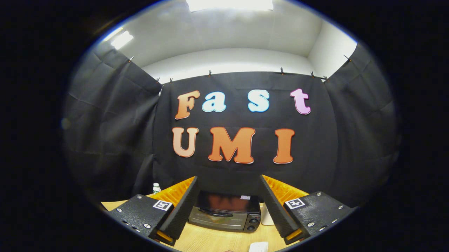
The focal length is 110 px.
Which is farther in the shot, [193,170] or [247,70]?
[247,70]

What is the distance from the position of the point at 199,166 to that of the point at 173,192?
31.52 inches

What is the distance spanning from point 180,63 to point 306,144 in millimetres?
2819

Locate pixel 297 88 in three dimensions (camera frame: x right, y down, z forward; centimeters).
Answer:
(63.7, -44.4, 86.2)

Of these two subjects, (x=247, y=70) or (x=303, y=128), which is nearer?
(x=303, y=128)

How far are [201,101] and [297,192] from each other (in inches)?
40.28

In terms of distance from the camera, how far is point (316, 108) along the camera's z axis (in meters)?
0.769

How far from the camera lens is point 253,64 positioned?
1775 mm

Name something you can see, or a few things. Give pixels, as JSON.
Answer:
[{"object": "wooden counter", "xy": [210, 242]}]

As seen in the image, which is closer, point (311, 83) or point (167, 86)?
point (311, 83)

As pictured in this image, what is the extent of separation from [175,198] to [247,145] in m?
0.741

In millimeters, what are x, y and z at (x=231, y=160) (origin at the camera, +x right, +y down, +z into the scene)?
(25, 245, 797)

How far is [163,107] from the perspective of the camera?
1039 mm

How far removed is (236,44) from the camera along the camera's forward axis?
1818mm

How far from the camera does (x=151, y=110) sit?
0.987 m

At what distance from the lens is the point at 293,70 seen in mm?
1678

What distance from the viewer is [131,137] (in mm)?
721

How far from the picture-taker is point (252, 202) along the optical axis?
16.52 inches
